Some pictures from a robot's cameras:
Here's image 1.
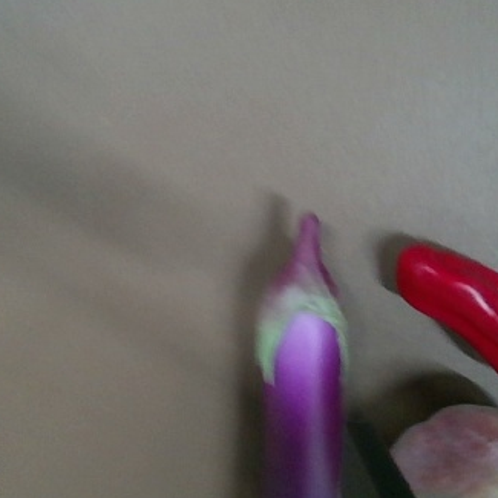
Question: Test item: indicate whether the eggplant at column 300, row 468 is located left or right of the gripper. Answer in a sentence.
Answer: For the eggplant at column 300, row 468, it's right.

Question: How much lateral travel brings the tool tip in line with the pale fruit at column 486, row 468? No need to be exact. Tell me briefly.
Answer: 12 cm right.

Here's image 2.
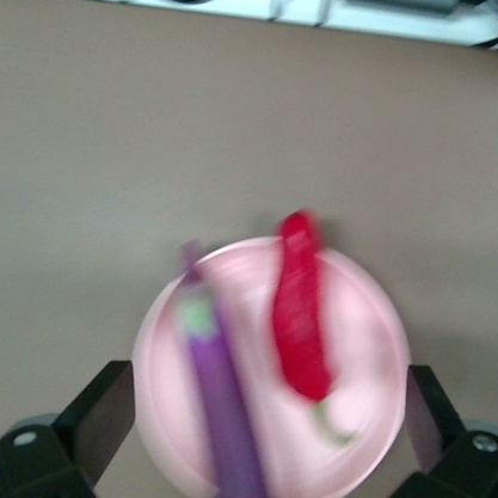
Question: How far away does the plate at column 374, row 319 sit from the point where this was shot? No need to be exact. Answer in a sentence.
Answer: I'd say 35 cm.

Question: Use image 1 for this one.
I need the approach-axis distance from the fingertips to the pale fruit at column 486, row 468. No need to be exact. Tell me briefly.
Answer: 7 cm in the pointing direction.

